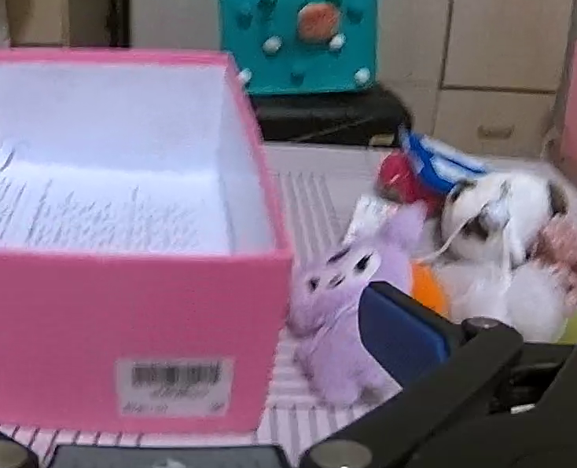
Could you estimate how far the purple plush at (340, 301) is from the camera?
0.315m
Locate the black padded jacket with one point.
not found
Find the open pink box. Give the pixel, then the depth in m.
(81, 333), 0.224m
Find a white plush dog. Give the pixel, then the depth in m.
(505, 215), 0.386m
